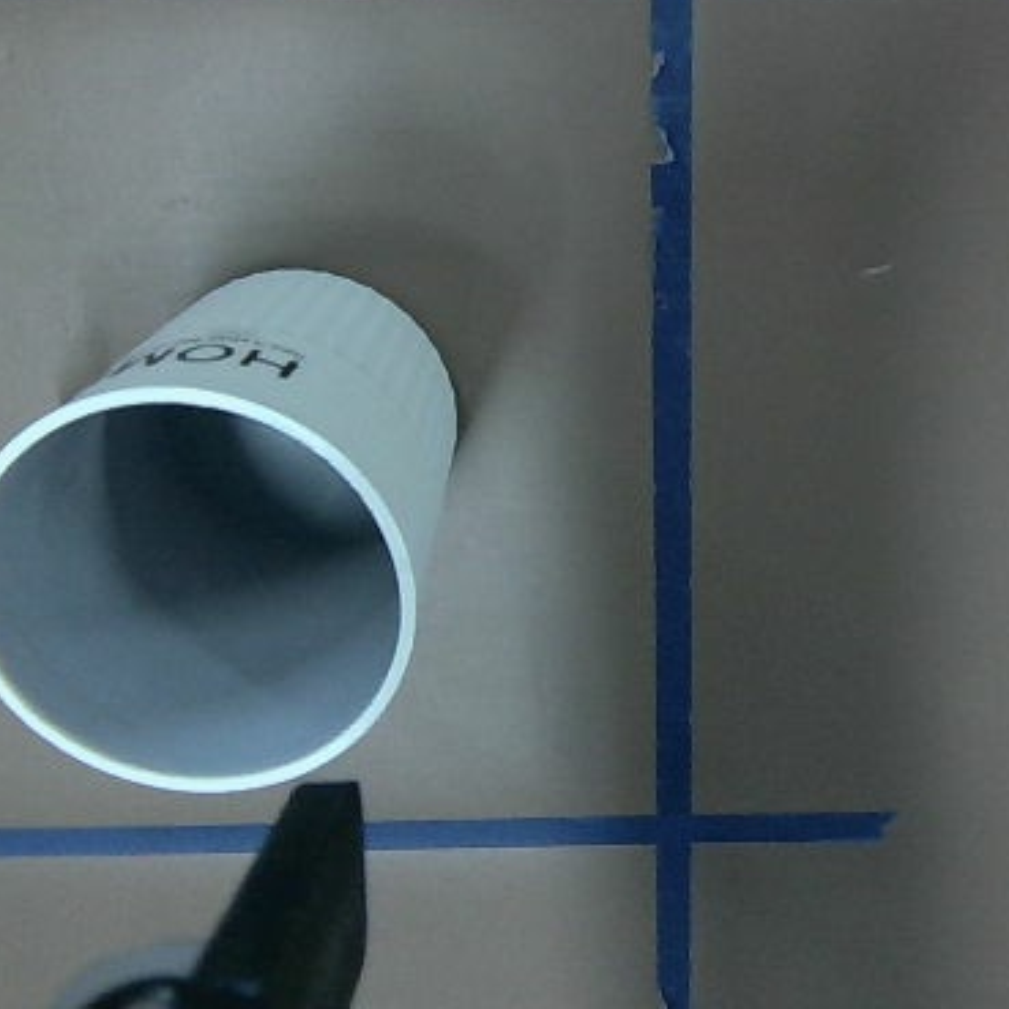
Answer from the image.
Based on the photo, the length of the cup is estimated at 11.6 centimetres.
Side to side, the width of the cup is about 8.0 centimetres.
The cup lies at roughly 29.9 centimetres from the camera.
